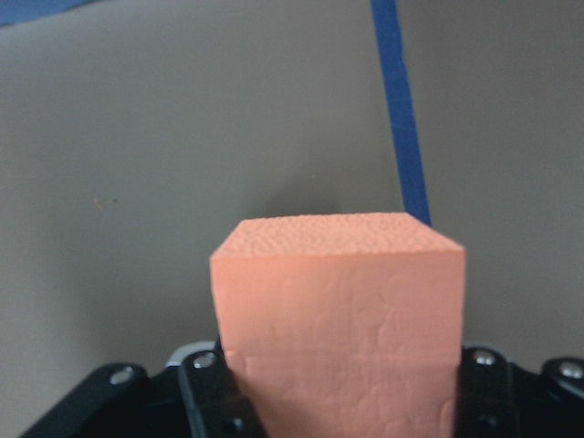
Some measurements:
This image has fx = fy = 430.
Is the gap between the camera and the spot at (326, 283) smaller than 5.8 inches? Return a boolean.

true

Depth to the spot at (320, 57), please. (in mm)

167 millimetres

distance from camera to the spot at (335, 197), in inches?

6.9 inches

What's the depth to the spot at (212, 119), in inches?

6.7 inches

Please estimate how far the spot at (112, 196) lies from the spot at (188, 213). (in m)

0.032 metres

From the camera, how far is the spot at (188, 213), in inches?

6.9 inches

